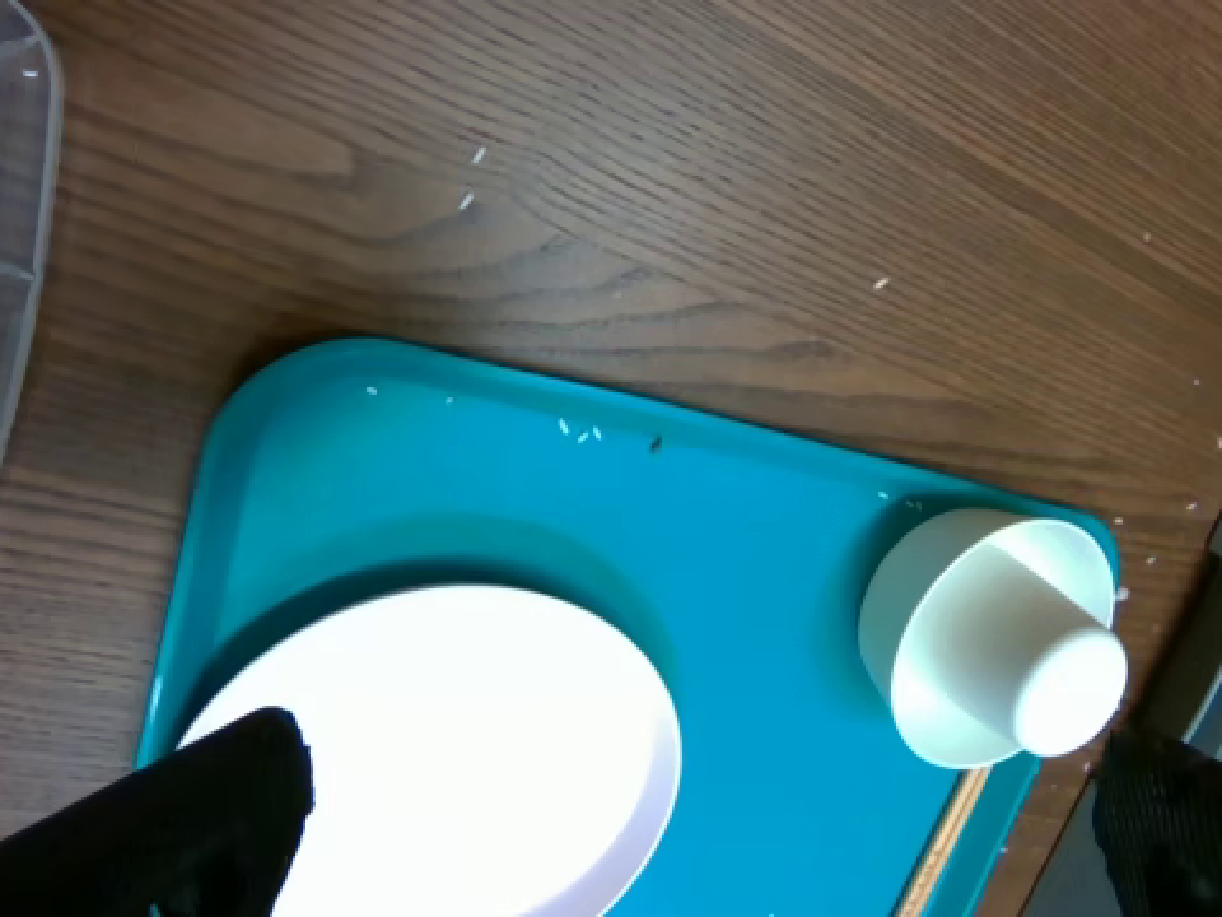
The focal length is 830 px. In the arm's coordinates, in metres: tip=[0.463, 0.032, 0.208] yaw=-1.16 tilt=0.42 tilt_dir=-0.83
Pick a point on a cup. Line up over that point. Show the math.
Cup: pixel (994, 658)
Going straight down, the gripper lands at: (463, 382)
Offset right in the picture: about 0.180 m
Offset up in the picture: about -0.109 m
Picture right, in the arm's axes = (cos(yaw), sin(yaw)) = (cos(-1.16), sin(-1.16)) = (0.399, -0.917)
Picture up, in the arm's axes = (-sin(yaw), cos(yaw)) = (0.917, 0.399)
Move = offset right * picture right + offset up * picture up = 0.180 * (0.399, -0.917) + (-0.109) * (0.917, 0.399) = (-0.028, -0.209) m
New position = tip + move = (0.463, 0.032) + (-0.028, -0.209) = (0.435, -0.177) m
Length of the move = sqrt((-0.028)^2 + (-0.209)^2) = 0.211 m
Lined up already (within 0.02 m)? 0.211 >= 0.02, so no
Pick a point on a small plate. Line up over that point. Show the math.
Small plate: pixel (479, 704)
Going straight down, the gripper lands at: (463, 382)
Offset right in the picture: about -0.005 m
Offset up in the picture: about -0.121 m
Picture right, in the arm's axes = (cos(yaw), sin(yaw)) = (cos(-1.16), sin(-1.16)) = (0.399, -0.917)
Picture up, in the arm's axes = (-sin(yaw), cos(yaw)) = (0.917, 0.399)
Move = offset right * picture right + offset up * picture up = -0.005 * (0.399, -0.917) + (-0.121) * (0.917, 0.399) = (-0.113, -0.044) m
New position = tip + move = (0.463, 0.032) + (-0.113, -0.044) = (0.350, -0.012) m
Length of the move = sqrt((-0.113)^2 + (-0.044)^2) = 0.121 m
Lined up already (within 0.02 m)? 0.121 >= 0.02, so no
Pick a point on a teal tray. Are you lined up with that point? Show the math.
Teal tray: pixel (411, 467)
Going straight down, the gripper lands at: (463, 382)
Offset right in the picture: about -0.019 m
Offset up in the picture: about -0.029 m
Picture right, in the arm's axes = (cos(yaw), sin(yaw)) = (cos(-1.16), sin(-1.16)) = (0.399, -0.917)
Picture up, in the arm's axes = (-sin(yaw), cos(yaw)) = (0.917, 0.399)
Move = offset right * picture right + offset up * picture up = -0.019 * (0.399, -0.917) + (-0.029) * (0.917, 0.399) = (-0.034, 0.006) m
New position = tip + move = (0.463, 0.032) + (-0.034, 0.006) = (0.429, 0.038) m
Length of the move = sqrt((-0.034)^2 + 0.006^2) = 0.035 m
Lined up (within 0.02 m)? 0.035 >= 0.02, so no
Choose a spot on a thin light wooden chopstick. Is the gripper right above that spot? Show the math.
Thin light wooden chopstick: pixel (933, 864)
Going straight down, the gripper lands at: (463, 382)
Offset right in the picture: about 0.226 m
Offset up in the picture: about -0.290 m
Picture right, in the arm's axes = (cos(yaw), sin(yaw)) = (cos(-1.16), sin(-1.16)) = (0.399, -0.917)
Picture up, in the arm's axes = (-sin(yaw), cos(yaw)) = (0.917, 0.399)
Move = offset right * picture right + offset up * picture up = 0.226 * (0.399, -0.917) + (-0.290) * (0.917, 0.399) = (-0.176, -0.323) m
New position = tip + move = (0.463, 0.032) + (-0.176, -0.323) = (0.287, -0.291) m
Length of the move = sqrt((-0.176)^2 + (-0.323)^2) = 0.368 m
Lined up (within 0.02 m)? 0.368 >= 0.02, so no
